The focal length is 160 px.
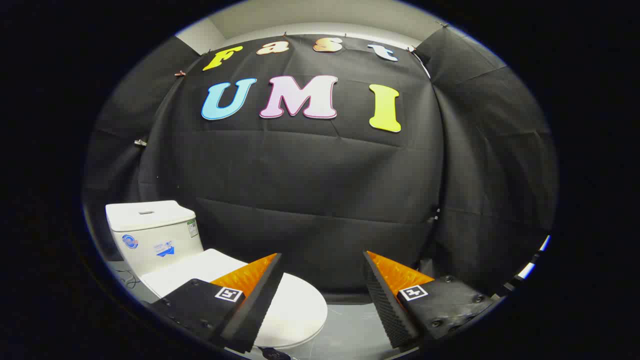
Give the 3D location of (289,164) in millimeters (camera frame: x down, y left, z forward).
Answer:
(-110, 149, 685)

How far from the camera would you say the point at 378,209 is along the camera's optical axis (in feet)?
2.291

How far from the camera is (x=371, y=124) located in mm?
695

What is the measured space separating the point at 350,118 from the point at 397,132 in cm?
24.3

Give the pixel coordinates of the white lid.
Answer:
(295, 305)

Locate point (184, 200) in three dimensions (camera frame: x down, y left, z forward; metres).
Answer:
(0.085, 0.761, 0.649)

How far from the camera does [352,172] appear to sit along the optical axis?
2.282 feet

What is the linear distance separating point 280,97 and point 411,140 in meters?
0.690

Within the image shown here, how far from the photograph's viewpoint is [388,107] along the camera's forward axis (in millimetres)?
695

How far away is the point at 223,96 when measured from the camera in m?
0.656

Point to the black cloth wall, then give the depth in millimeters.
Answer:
(310, 200), 688 millimeters

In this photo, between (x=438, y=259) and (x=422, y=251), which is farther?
(x=422, y=251)

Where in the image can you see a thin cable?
(127,278)

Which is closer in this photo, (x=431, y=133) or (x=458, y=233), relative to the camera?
(x=458, y=233)

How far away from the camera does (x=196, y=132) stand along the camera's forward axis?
64.8 cm

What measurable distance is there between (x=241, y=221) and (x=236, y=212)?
53 mm

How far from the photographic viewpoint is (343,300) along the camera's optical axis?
700mm

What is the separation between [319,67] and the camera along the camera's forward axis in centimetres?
67.8

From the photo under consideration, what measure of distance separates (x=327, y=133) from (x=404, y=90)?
56.9 cm
